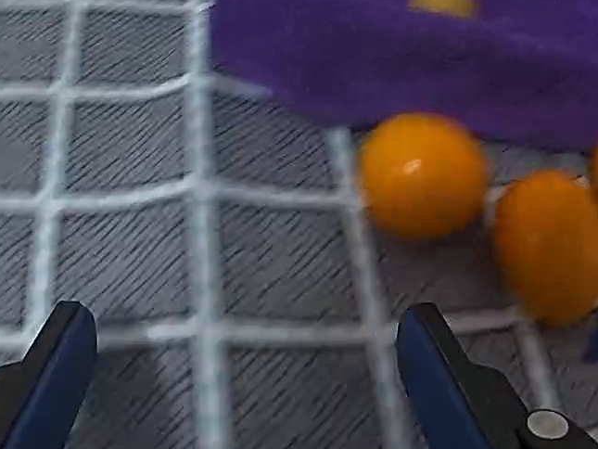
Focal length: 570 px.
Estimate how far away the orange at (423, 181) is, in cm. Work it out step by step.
Real size ~ 3.1 cm
Edge pixels: (423, 114), (423, 238)
Apparent size = 238 - 114 = 124 px
Distance = focal length * real size / apparent size = 570 * 3.1 / 124 = 14.2 cm
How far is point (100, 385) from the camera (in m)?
0.119
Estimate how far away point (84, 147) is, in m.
0.159
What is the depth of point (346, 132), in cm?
17.0
